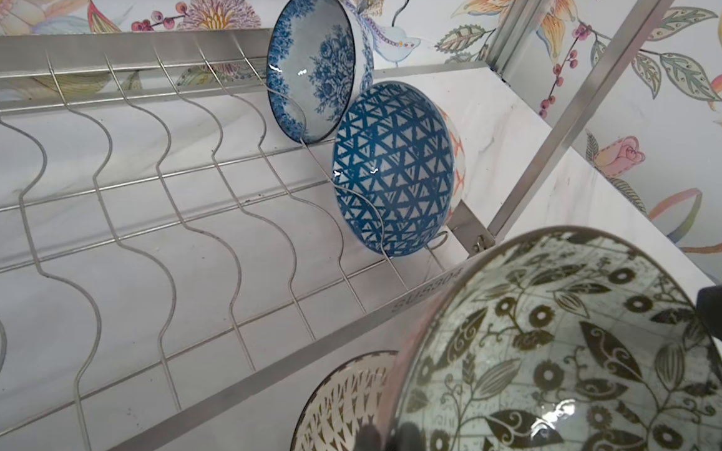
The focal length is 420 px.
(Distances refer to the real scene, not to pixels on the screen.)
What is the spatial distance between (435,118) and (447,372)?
0.17 meters

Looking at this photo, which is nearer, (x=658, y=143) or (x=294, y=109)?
(x=294, y=109)

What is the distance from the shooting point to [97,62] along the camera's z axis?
0.34 metres

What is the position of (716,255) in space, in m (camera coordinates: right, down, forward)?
(0.478, 0.037, 0.533)

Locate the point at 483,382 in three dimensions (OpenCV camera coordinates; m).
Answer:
(0.045, 0.053, 0.151)

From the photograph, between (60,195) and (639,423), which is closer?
(639,423)

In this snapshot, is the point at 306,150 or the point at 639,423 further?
the point at 306,150

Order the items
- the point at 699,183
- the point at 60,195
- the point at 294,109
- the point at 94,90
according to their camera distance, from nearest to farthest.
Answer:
the point at 60,195 → the point at 94,90 → the point at 294,109 → the point at 699,183

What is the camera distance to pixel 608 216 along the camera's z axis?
0.50 metres

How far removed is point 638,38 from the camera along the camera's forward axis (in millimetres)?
210

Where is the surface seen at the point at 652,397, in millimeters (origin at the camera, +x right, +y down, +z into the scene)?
(100, 55, 139)

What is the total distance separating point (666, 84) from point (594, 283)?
550mm

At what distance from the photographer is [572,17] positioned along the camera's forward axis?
60.7 cm

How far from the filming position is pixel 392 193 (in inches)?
12.13

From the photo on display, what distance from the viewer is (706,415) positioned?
0.419ft

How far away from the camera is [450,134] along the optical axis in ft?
0.87

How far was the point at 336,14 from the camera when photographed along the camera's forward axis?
0.35 metres

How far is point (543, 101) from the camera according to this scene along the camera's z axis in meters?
0.68

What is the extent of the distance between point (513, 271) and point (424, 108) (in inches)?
6.38

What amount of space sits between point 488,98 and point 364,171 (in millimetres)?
346

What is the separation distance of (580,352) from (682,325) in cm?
3.4

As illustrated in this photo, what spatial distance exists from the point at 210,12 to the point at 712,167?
62.7cm

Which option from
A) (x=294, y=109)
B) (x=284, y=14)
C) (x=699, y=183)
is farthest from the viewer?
(x=699, y=183)
